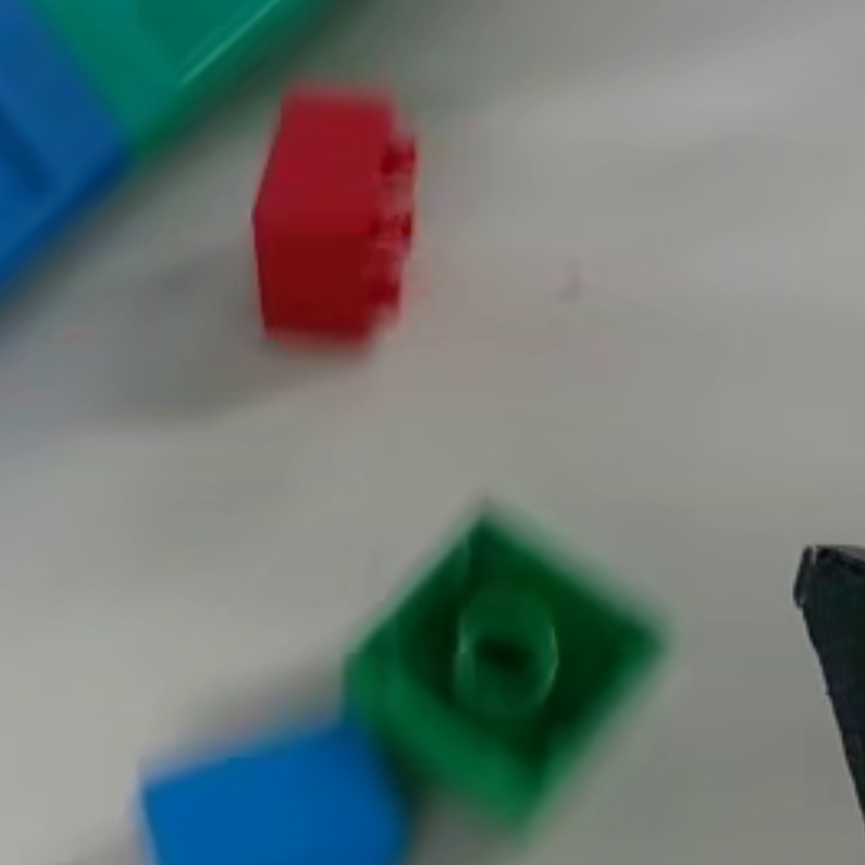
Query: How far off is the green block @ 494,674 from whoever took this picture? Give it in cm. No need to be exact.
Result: 17 cm.
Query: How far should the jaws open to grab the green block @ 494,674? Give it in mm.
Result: 30 mm.
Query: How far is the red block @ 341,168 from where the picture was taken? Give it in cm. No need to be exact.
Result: 20 cm.
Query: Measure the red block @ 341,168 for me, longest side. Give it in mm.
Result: 40 mm.
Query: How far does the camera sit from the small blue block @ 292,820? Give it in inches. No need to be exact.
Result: 6 in.
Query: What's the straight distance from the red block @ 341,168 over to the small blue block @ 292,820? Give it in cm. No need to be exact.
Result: 10 cm.
